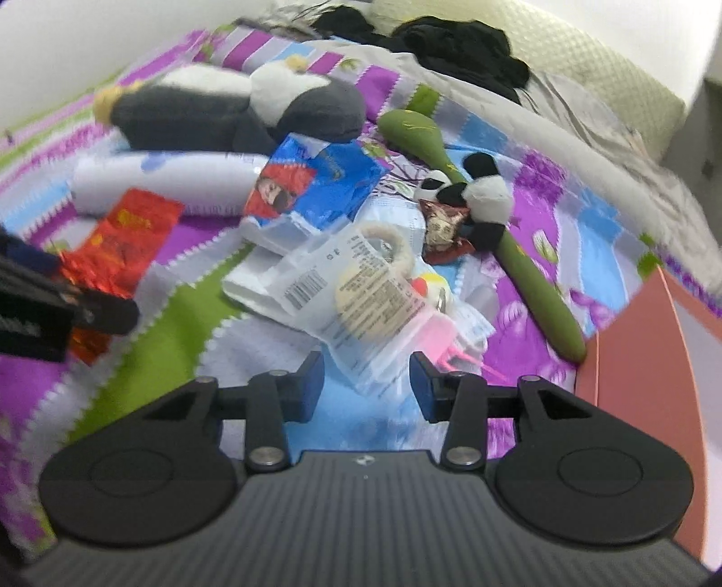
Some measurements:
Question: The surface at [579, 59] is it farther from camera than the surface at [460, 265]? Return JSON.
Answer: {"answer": true}

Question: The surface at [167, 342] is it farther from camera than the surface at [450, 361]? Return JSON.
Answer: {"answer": false}

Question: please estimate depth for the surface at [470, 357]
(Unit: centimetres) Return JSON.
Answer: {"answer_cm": 23.5}

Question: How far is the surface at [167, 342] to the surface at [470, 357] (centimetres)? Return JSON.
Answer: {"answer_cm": 21.1}

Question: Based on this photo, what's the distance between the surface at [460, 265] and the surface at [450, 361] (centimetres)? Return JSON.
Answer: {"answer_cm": 12.1}

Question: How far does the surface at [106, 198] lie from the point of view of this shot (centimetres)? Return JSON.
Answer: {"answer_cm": 23.4}

